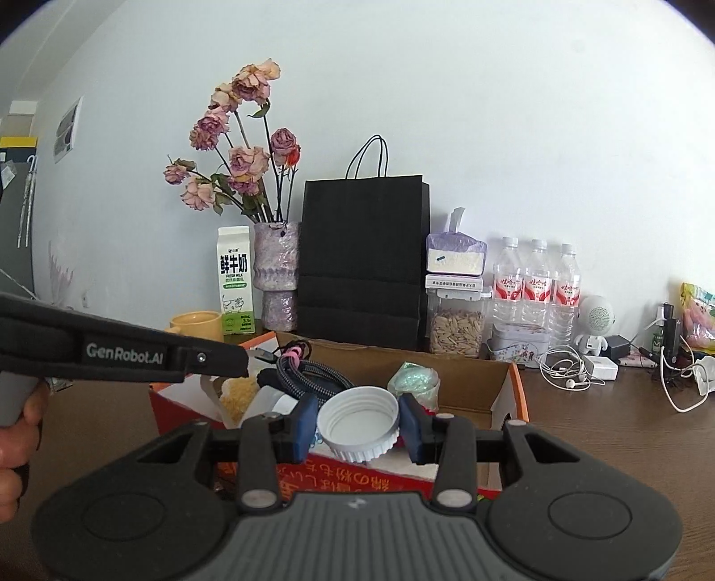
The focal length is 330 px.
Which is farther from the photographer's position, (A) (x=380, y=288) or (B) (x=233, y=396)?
(A) (x=380, y=288)

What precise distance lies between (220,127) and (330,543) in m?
0.691

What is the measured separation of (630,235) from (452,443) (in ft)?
2.453

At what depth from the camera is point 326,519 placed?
0.166ft

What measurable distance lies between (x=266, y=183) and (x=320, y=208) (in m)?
0.172

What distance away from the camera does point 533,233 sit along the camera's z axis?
1.972 ft

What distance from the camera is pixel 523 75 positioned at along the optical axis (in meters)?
0.516

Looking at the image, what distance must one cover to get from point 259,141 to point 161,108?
1.793ft

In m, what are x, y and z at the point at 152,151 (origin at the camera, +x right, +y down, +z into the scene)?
(-0.738, -0.611, 0.907)

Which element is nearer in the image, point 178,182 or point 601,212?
point 601,212

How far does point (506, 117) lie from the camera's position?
22.06 inches

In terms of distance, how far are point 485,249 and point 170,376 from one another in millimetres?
537

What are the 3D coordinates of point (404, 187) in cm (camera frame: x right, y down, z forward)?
(8.4, -24.6, 56.7)

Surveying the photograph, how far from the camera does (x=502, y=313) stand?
0.605 meters

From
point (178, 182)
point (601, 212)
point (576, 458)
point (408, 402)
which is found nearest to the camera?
point (576, 458)

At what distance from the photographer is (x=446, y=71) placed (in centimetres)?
57.3

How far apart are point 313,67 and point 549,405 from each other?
0.903 metres

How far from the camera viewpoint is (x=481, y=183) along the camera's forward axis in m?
0.616

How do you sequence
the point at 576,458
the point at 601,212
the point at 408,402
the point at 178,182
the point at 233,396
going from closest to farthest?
the point at 576,458 < the point at 408,402 < the point at 233,396 < the point at 601,212 < the point at 178,182

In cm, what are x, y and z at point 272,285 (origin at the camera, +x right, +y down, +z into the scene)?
(-18.5, -8.0, 69.7)

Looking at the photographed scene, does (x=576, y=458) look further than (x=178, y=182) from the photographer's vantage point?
No

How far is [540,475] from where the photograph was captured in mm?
58

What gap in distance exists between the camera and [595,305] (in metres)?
0.537
